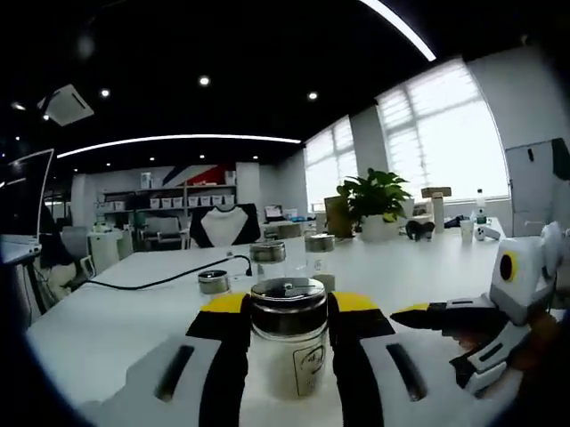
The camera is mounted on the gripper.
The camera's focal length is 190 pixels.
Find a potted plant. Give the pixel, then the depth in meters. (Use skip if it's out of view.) (374, 203), 0.8 m
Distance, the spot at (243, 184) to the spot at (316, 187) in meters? ~2.2 m
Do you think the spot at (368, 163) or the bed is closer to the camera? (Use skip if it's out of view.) skip
